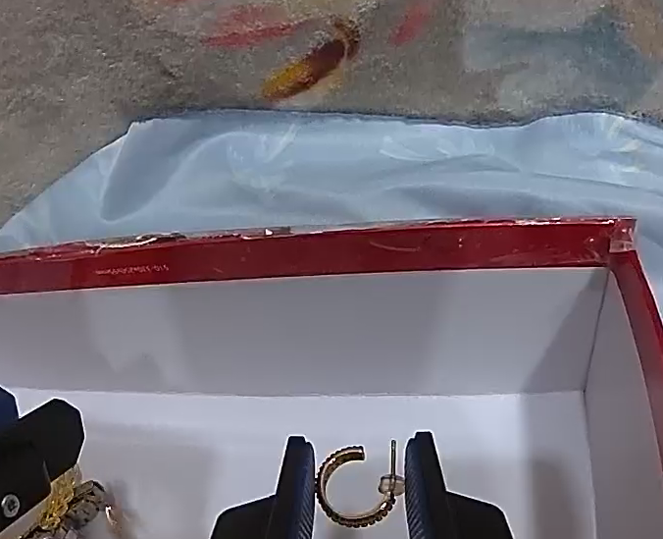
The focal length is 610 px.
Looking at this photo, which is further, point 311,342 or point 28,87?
point 28,87

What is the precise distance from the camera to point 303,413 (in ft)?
0.795

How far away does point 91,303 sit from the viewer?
222mm

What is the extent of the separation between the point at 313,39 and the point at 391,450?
6.75 inches

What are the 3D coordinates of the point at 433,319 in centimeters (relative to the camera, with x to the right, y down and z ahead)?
(3.4, 1.7, 20.0)

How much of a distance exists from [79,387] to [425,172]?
189 mm

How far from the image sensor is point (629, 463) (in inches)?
5.99

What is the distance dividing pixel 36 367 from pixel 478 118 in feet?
0.788

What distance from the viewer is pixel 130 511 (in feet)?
0.741

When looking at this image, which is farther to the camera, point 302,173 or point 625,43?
point 302,173

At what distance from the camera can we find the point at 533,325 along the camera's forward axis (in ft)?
0.641

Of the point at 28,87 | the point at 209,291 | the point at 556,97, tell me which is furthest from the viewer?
the point at 28,87

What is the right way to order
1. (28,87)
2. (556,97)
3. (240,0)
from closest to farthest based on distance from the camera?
(240,0) → (556,97) → (28,87)

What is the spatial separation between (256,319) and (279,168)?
0.298ft

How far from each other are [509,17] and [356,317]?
137mm

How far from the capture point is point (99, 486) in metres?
0.229

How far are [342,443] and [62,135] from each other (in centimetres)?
23.0

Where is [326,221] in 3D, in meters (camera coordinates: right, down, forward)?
(-0.002, -0.020, 0.258)

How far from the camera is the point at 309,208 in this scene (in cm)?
26.2

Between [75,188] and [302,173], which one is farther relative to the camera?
[75,188]

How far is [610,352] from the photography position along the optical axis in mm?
175

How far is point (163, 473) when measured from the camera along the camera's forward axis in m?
0.236

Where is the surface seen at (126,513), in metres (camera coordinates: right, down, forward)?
(-0.086, 0.099, 0.225)
